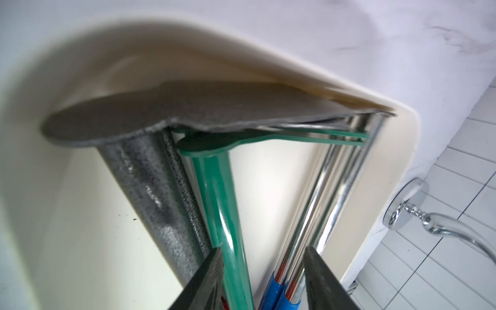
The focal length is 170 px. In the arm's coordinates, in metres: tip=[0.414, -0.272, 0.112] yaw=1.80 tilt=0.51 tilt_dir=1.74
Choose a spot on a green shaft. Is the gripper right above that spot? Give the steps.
Green shaft: pixel (230, 233)
Where the gripper would land: (231, 209)
Offset right in the image ≈ -0.004 m
Offset up in the image ≈ -0.018 m
Image right, in the arm's axes = (cos(yaw), sin(yaw)) = (cos(1.80), sin(1.80)) = (-0.227, 0.974)
Image up, in the arm's axes = (-sin(yaw), cos(yaw)) = (-0.974, -0.227)
Move = offset right · image right + offset up · image up = -0.004 · (-0.227, 0.974) + (-0.018) · (-0.974, -0.227) = (0.018, 0.000) m
New position = tip + move = (0.414, -0.272) + (0.018, 0.000) = (0.432, -0.272) m
Length of the move = √(0.018² + 0.000²) = 0.018 m
Lined up (within 0.02 m)? 0.018 < 0.02, so yes
